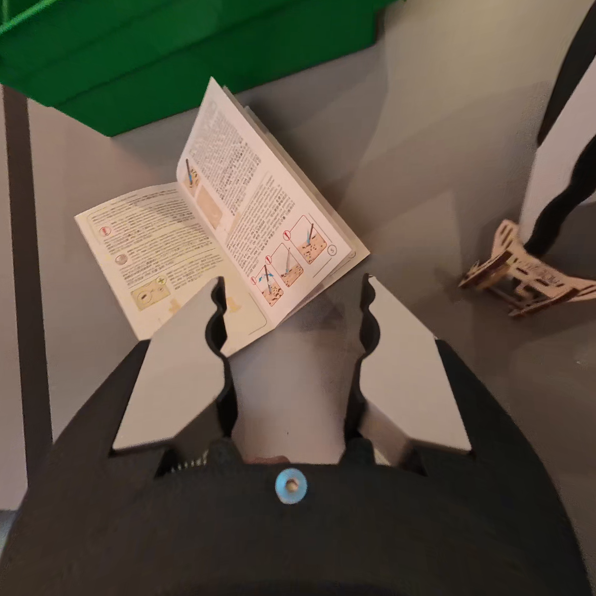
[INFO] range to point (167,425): 0.062 meters
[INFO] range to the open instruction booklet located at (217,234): 0.217 meters
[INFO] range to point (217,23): 0.168 meters
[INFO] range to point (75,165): 0.284 meters
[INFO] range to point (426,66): 0.183 meters
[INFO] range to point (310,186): 0.202 meters
